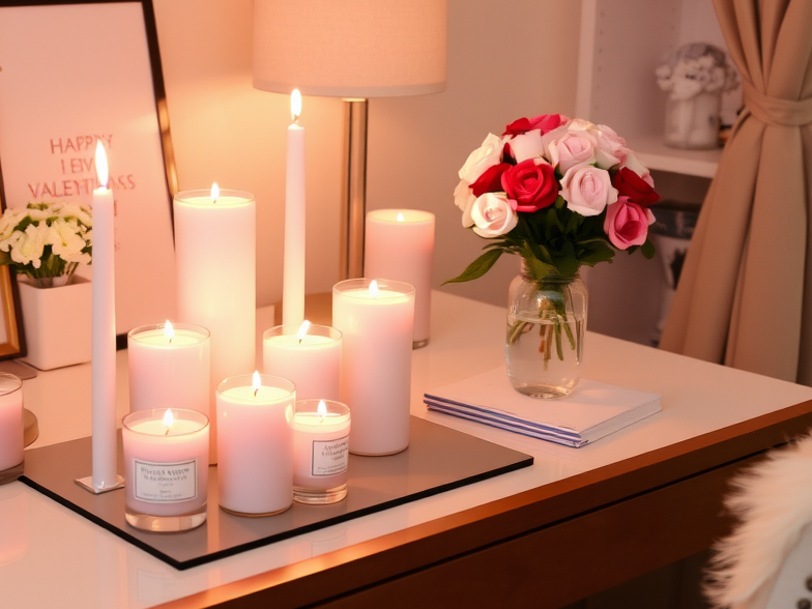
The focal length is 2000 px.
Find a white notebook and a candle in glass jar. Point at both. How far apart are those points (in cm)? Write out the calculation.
White notebook: pixel (544, 414), depth ≈ 167.4 cm
Candle in glass jar: pixel (376, 359), depth ≈ 157.1 cm
Difference in the image plane ≈ 15.3 cm
Depth difference = 167.4 − 157.1 = 10.3 cm
Distance = √(difference in the image plane² + depth difference²) = √(15.3² + 10.3²) = 18.4 cm
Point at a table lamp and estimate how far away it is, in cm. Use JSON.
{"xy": [352, 37], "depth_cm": 187.5}
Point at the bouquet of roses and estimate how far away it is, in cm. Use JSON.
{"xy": [555, 197], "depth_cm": 166.7}
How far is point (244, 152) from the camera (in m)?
2.07
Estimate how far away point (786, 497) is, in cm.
117.8
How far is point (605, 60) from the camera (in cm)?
239.1
